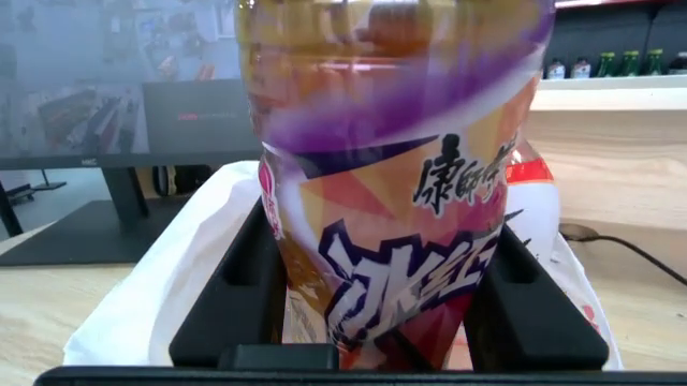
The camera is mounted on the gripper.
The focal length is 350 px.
**Question:** What's the distance to the spot at (313, 236) from the camera position, in mm?
**Answer:** 72

**Question:** From the camera, how far is the spot at (91, 32), in mm?
**Answer:** 454

**Question:** Work out which of the spot at (160, 139) and the spot at (33, 352) is closer to the camera.
**Answer:** spot at (33, 352)

**Question:** Where along the depth axis is the spot at (411, 169), counting from the camera, in mm?
**Answer:** 63

